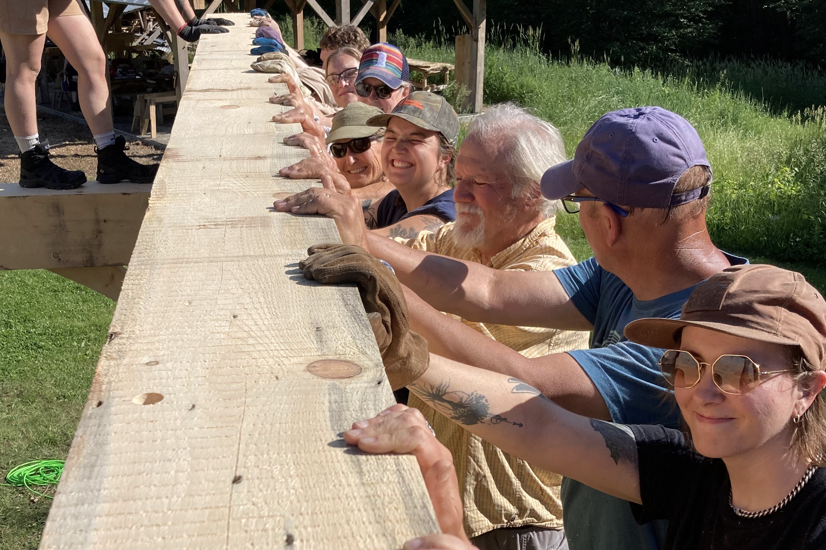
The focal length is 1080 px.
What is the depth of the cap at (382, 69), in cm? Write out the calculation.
Opposite edges: (358, 66), (408, 66)
True size ≈ 16.8 cm
Apparent size = 408 - 358 = 50 px
Depth = focal length × true size / apparent size = 1080 × 16.8 / 50 = 362.9 cm
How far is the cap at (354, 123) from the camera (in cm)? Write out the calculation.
Opposite edges: (325, 138), (383, 133)
True size ≈ 17.0 cm
Apparent size = √((383 - 325)² + (138 - 133)²) = 58 px
Depth = focal length × true size / apparent size = 1080 × 17.0 / 58 = 316.6 cm
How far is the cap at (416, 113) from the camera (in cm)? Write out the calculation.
Opposite edges: (367, 119), (456, 142)
True size ≈ 23.1 cm
Apparent size = √((456 - 367)² + (142 - 119)²) = 92 px
Depth = focal length × true size / apparent size = 1080 × 23.1 / 92 = 271.2 cm
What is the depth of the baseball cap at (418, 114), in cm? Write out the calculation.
Opposite edges: (367, 119), (456, 142)
True size ≈ 23.1 cm
Apparent size = √((456 - 367)² + (142 - 119)²) = 92 px
Depth = focal length × true size / apparent size = 1080 × 23.1 / 92 = 271.2 cm
